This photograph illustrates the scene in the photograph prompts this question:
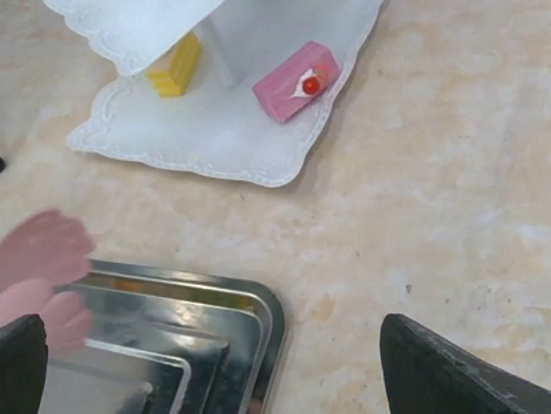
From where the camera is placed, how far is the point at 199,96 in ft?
1.85

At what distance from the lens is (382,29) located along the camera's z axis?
0.55m

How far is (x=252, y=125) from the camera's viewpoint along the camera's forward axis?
51.7cm

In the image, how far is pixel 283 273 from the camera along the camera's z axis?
1.408 feet

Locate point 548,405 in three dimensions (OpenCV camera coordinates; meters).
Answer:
(0.042, 0.030, 0.092)

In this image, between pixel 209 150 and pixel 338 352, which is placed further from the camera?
pixel 209 150

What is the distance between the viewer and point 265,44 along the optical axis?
0.57 meters

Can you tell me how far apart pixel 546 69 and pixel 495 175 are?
102 millimetres

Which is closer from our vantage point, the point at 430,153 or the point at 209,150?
the point at 430,153

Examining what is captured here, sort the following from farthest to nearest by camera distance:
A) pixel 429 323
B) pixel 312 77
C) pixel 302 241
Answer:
pixel 312 77, pixel 302 241, pixel 429 323

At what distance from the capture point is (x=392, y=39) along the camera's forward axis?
1.750 ft

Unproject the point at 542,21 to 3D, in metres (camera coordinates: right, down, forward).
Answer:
(0.209, -0.146, 0.494)

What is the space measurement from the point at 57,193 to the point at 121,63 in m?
0.21

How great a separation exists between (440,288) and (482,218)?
5.8 centimetres

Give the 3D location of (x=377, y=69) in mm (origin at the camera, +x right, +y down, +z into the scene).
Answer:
(85, -116, 519)

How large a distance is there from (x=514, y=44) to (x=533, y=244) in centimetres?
18.3

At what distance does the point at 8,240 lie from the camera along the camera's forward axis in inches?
11.13

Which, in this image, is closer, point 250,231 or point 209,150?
point 250,231

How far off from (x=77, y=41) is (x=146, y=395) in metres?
0.46

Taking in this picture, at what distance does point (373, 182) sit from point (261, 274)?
0.354 feet

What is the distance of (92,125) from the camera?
0.56 meters

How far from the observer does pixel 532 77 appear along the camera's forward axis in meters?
0.46

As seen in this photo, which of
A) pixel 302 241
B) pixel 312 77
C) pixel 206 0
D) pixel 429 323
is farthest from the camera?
pixel 312 77
